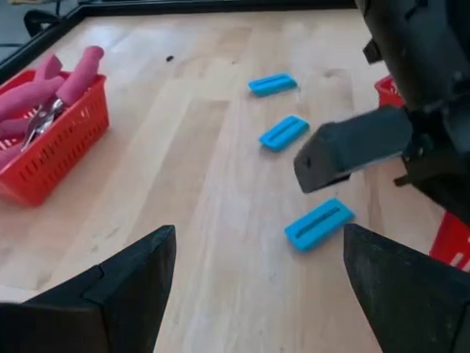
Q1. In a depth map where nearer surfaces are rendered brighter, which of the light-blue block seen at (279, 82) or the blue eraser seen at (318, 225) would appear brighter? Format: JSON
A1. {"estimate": "the blue eraser"}

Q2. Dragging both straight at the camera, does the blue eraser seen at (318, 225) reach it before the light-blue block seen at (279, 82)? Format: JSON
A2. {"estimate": "yes"}

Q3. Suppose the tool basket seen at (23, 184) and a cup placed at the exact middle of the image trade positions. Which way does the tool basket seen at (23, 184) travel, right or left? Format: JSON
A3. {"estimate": "right"}

